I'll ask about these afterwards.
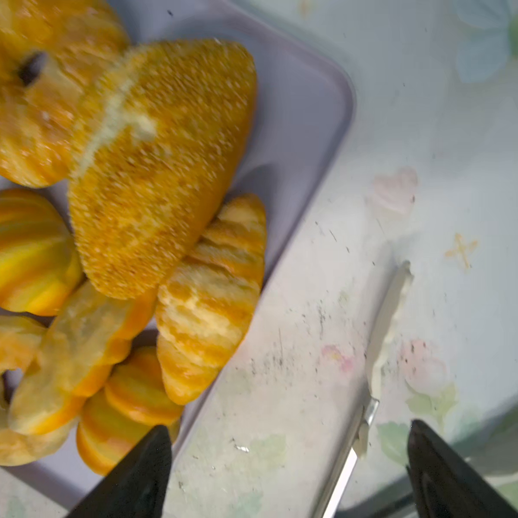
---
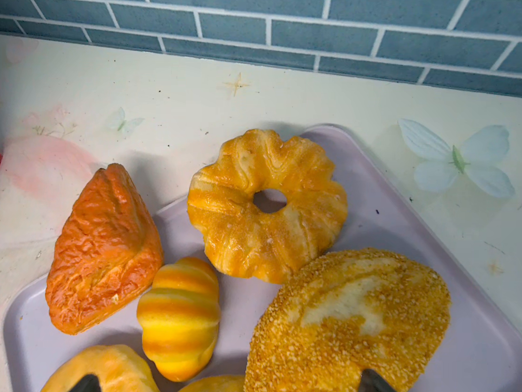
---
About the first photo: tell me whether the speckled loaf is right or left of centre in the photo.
left
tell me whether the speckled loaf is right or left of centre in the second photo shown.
right
